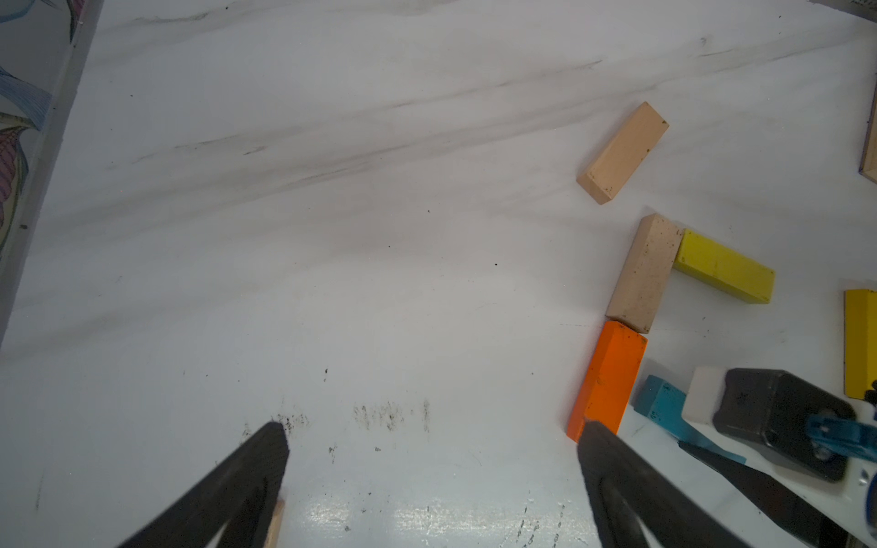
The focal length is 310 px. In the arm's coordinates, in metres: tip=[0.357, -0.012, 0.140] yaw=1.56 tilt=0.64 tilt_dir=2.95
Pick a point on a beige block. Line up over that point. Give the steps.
Beige block: at (635, 303)
Spot straight below the gripper: (410, 371)
Error right in the image ≈ 0.171 m
Error up in the image ≈ 0.046 m
Image right, in the arm's axes = (cos(yaw), sin(yaw)) = (cos(1.56), sin(1.56)) = (0.011, 1.000)
Image up, in the arm's axes = (-sin(yaw), cos(yaw)) = (-1.000, 0.011)
Move = error right · image right + error up · image up = 0.171 · (0.011, 1.000) + 0.046 · (-1.000, 0.011) = (-0.044, 0.172) m
Target = tip + move = (0.357, -0.012) + (-0.044, 0.172) = (0.313, 0.160) m
Distance to move = √((-0.044)² + 0.172²) = 0.178 m
Lined up before moving (within 0.02 m)? 0.178 ≥ 0.02, so no
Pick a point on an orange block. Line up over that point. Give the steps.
Orange block: at (610, 377)
Spot straight below the gripper: (410, 371)
Error right in the image ≈ 0.146 m
Error up in the image ≈ -0.005 m
Image right, in the arm's axes = (cos(yaw), sin(yaw)) = (cos(1.56), sin(1.56)) = (0.011, 1.000)
Image up, in the arm's axes = (-sin(yaw), cos(yaw)) = (-1.000, 0.011)
Move = error right · image right + error up · image up = 0.146 · (0.011, 1.000) + (-0.005) · (-1.000, 0.011) = (0.007, 0.146) m
Target = tip + move = (0.357, -0.012) + (0.007, 0.146) = (0.364, 0.134) m
Distance to move = √(0.007² + 0.146²) = 0.146 m
Lined up before moving (within 0.02 m)? 0.146 ≥ 0.02, so no
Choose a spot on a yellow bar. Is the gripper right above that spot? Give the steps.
Yellow bar: at (708, 261)
Spot straight below the gripper: (410, 371)
Error right in the image ≈ 0.240 m
Error up in the image ≈ 0.078 m
Image right, in the arm's axes = (cos(yaw), sin(yaw)) = (cos(1.56), sin(1.56)) = (0.011, 1.000)
Image up, in the arm's axes = (-sin(yaw), cos(yaw)) = (-1.000, 0.011)
Move = error right · image right + error up · image up = 0.240 · (0.011, 1.000) + 0.078 · (-1.000, 0.011) = (-0.075, 0.241) m
Target = tip + move = (0.357, -0.012) + (-0.075, 0.241) = (0.282, 0.229) m
Distance to move = √((-0.075)² + 0.241²) = 0.252 m
Lined up (within 0.02 m)? 0.252 ≥ 0.02, so no
